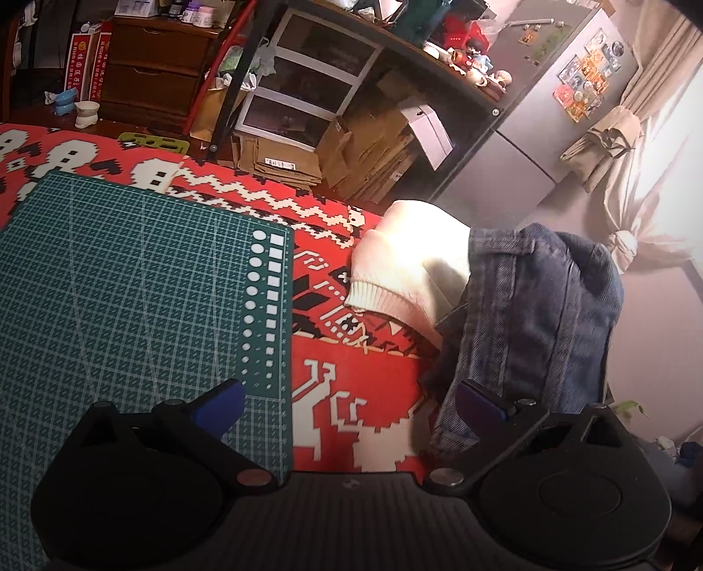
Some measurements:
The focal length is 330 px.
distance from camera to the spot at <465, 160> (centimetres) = 123.1
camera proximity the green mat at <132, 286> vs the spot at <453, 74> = green mat at <132, 286>
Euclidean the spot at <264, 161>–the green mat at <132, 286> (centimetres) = 116.3
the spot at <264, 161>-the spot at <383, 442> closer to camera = spot at <383, 442>
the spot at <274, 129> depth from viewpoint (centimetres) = 139.6
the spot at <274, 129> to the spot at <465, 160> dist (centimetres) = 90.8
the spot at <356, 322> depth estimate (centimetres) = 31.4
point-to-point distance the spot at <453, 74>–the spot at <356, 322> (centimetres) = 113.1
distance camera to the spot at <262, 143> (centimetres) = 128.1
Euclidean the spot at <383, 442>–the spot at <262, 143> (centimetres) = 138.7
